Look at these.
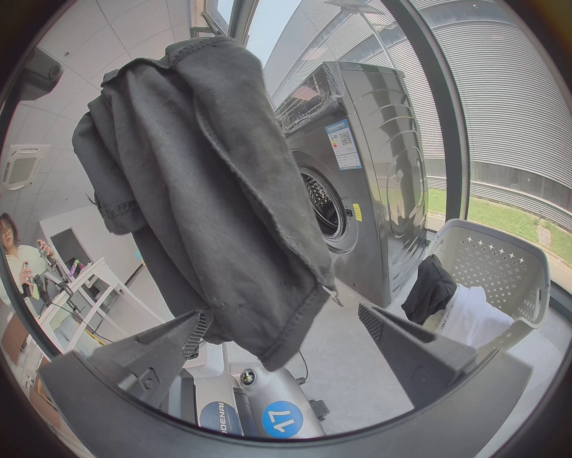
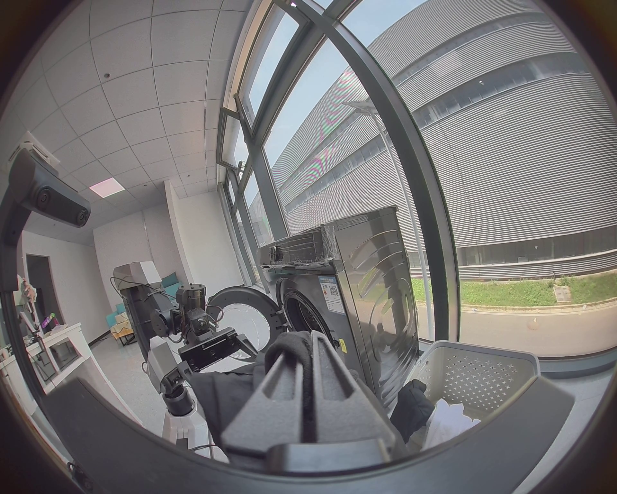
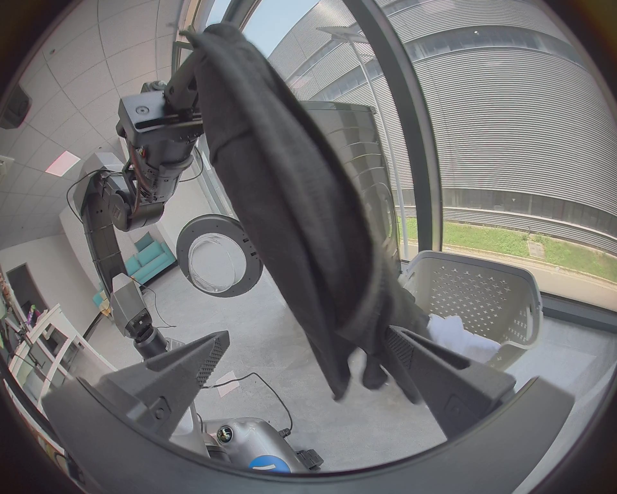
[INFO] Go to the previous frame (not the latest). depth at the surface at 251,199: 286.9 cm
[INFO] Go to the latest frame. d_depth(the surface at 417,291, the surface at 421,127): 13.1 cm
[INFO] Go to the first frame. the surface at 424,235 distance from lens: 58.2 cm
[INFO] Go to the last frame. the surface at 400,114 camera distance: 41.1 cm
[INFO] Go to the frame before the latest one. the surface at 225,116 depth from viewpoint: 182.4 cm
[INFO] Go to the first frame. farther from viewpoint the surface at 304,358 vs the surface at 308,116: the surface at 304,358
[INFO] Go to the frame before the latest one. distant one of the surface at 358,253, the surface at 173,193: the surface at 173,193
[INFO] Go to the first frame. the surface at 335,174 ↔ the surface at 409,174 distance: 26.0 cm
